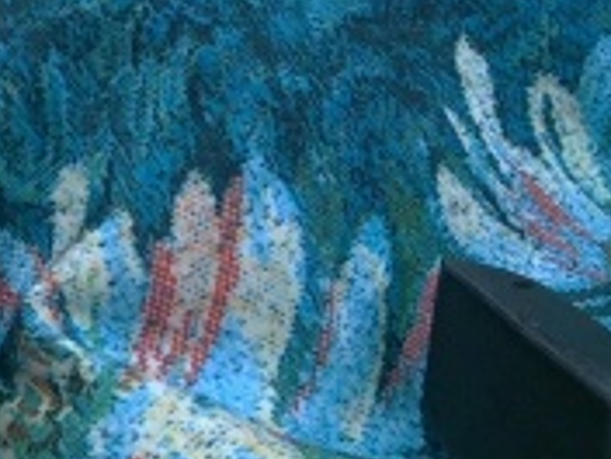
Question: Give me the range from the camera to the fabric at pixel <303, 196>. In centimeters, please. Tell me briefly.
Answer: Approximately 10.1 cm.

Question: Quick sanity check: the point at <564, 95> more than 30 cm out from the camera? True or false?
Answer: false

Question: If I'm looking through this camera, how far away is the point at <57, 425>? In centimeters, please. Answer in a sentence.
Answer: The point at <57, 425> sits about 7.8 cm away.

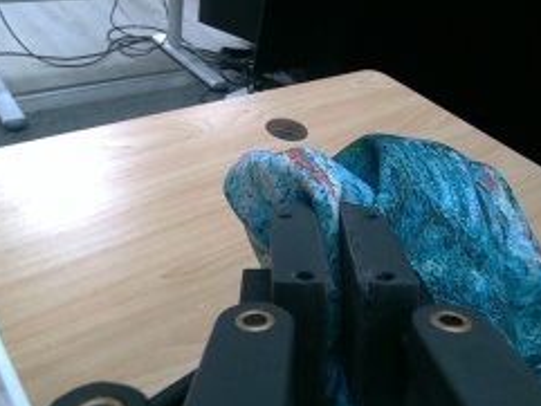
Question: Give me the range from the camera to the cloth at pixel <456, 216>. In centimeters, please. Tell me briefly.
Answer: Approximately 12.8 cm.

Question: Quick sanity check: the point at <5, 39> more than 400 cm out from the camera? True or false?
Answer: false

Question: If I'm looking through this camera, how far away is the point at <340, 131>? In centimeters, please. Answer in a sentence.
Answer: The point at <340, 131> sits about 58.0 cm away.

